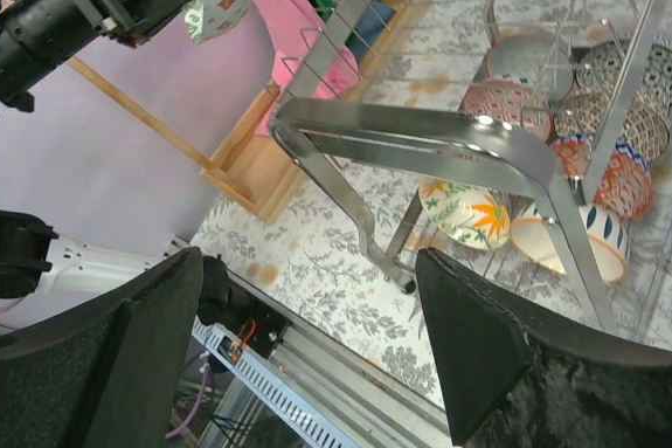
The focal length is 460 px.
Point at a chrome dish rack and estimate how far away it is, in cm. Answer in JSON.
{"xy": [401, 132], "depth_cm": 24.0}
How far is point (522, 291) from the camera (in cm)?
8.7
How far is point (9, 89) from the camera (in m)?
0.379
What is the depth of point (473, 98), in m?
0.605
